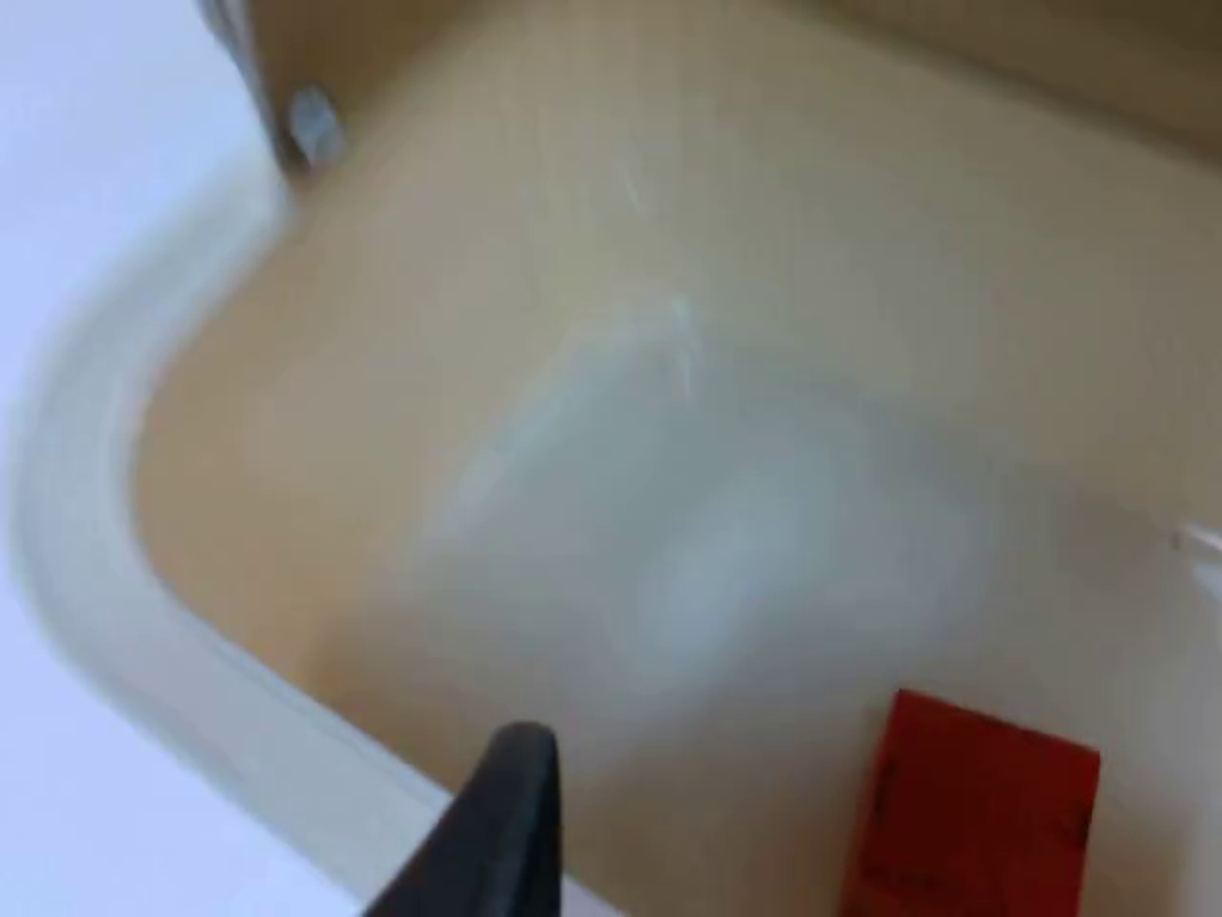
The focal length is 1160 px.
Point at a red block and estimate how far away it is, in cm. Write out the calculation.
Position in the image: (974, 830)
Edge pixels: (865, 801), (1087, 838)
Size in pixels = √((1087 - 865)² + (838 - 801)²) = 225 px
Actual size ≈ 5.6 cm
Depth = focal length × actual size / size in pixels = 1160 × 5.6 / 225 = 28.9 cm
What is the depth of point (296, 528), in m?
0.333
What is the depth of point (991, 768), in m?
0.314
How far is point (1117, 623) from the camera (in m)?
0.354
